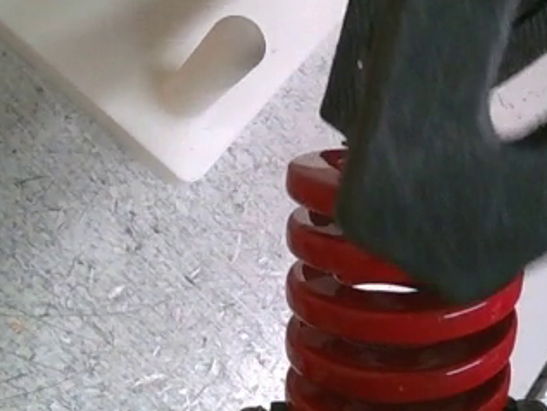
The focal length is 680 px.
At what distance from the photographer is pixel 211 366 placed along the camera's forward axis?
22.8 centimetres

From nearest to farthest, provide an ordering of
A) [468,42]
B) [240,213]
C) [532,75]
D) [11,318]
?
[468,42] < [11,318] < [240,213] < [532,75]

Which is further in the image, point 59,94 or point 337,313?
point 59,94

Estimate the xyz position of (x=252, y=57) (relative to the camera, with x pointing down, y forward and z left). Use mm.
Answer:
(-36, 167, 5)

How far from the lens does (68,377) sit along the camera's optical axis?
21.4cm

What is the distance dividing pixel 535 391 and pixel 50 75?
0.218 m

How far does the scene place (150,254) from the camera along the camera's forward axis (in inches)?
8.89

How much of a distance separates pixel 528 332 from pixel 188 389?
5.59 inches

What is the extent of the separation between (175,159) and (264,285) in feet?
0.176

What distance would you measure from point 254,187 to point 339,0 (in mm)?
74

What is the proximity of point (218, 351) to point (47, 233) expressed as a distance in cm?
6.4

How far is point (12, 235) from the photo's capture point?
0.700 ft

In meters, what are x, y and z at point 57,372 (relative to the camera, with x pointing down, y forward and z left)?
(0.049, 0.213, 0.063)

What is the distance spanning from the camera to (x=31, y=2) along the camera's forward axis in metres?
0.209

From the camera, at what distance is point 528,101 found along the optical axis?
28.6 cm

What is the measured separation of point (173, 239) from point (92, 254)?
25 mm

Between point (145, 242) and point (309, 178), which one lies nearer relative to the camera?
point (309, 178)

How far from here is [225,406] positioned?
0.747ft

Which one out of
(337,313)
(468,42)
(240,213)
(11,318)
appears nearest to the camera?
(468,42)

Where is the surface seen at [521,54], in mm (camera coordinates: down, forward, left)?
(-25, 107, -41)

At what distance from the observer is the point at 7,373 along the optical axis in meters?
0.209

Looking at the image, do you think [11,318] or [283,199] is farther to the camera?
[283,199]

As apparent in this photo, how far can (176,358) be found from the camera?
22.5 centimetres
